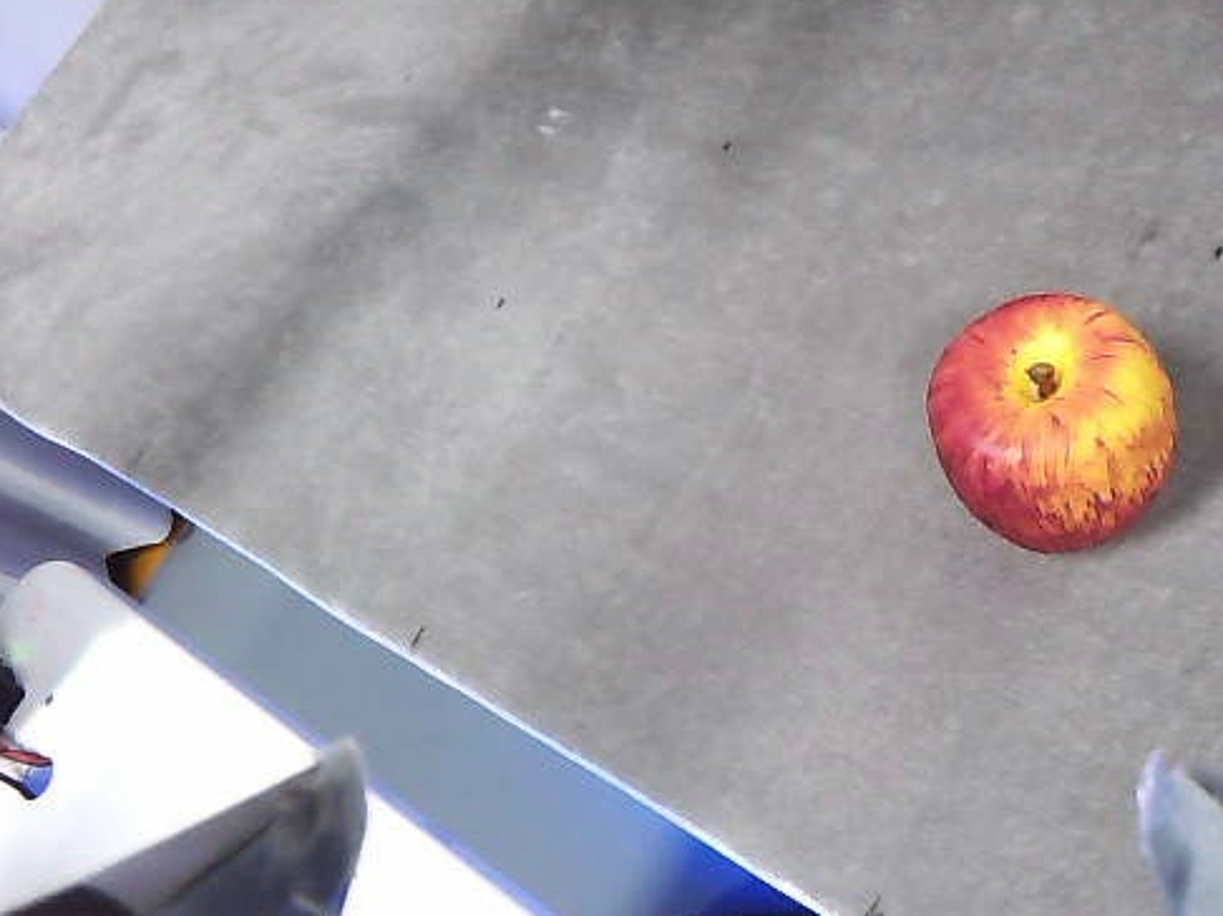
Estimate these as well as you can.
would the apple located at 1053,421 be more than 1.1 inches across Yes.
